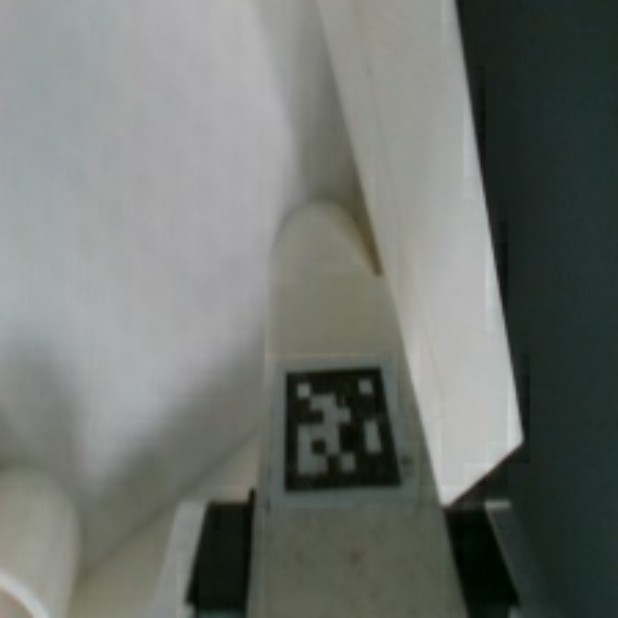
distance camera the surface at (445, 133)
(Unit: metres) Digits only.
0.107

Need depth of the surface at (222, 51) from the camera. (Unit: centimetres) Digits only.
12.2

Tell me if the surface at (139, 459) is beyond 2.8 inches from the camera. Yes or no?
yes

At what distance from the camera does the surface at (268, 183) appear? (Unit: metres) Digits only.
0.133

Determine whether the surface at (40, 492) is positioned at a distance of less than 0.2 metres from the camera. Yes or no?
yes

